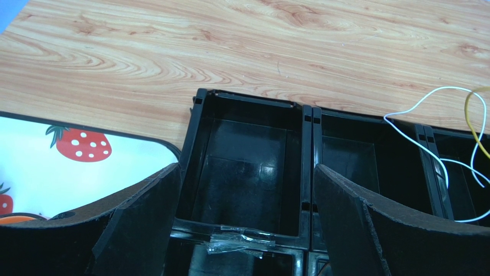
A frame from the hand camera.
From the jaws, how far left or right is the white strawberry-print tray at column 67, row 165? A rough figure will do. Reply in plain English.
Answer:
Roughly 0.21 m left.
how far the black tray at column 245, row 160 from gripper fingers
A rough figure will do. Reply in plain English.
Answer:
My estimate: 0.16 m.
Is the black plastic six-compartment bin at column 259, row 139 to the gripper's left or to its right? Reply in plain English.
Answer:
Right, as far as I can tell.
